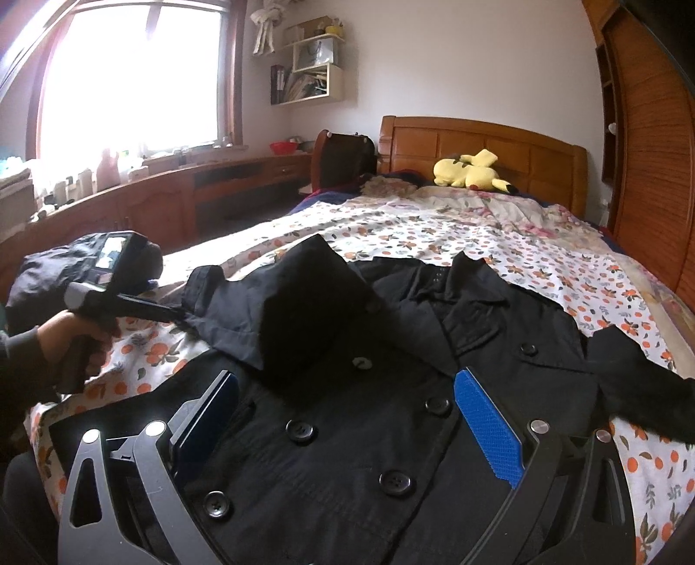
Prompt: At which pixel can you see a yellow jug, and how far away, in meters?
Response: The camera can't see the yellow jug from here.

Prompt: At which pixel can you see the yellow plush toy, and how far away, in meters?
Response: (471, 174), 1.334 m

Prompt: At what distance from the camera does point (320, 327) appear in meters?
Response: 0.306 m

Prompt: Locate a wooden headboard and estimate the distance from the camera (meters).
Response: (500, 144), 1.327 m

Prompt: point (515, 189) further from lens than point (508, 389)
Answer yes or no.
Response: yes

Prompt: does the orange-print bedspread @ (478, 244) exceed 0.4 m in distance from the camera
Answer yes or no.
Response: yes

